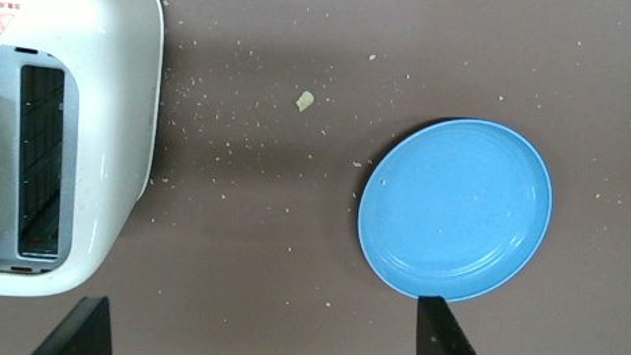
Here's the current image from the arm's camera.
Input: Assuming the fingertips can cover 50 centimeters in a straight line, is the toaster too far for them to reach? Return a boolean.
Output: false
Input: in the frame, does the blue plate @ (457, 202) sit left or right of the toaster?
Output: right
Input: Relative to the red warning triangle, is the blue plate @ (457, 202) up or down in the image?
Output: down
Input: The toaster is the goal; which way does the blue plate @ (457, 202) move relative to the camera: farther or closer?
Output: closer
Input: In this photo, is the red warning triangle on the left or the right side of the gripper?
Output: left
